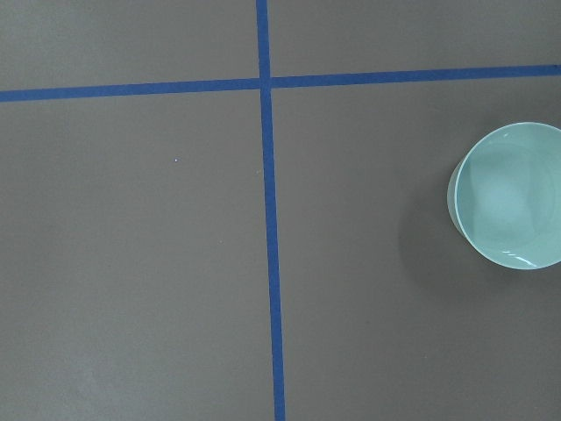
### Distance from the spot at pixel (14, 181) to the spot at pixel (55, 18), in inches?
6.1 inches

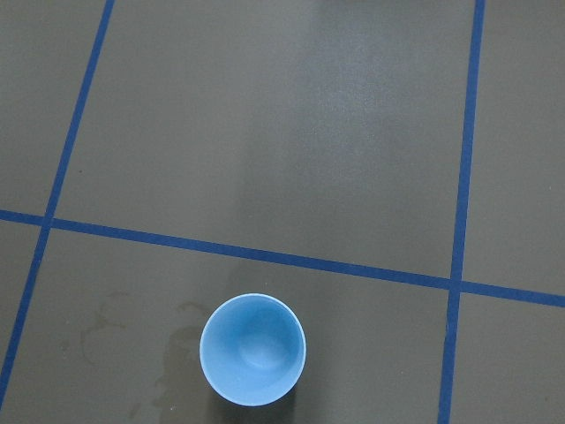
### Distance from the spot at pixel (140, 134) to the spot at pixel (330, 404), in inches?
12.5 inches

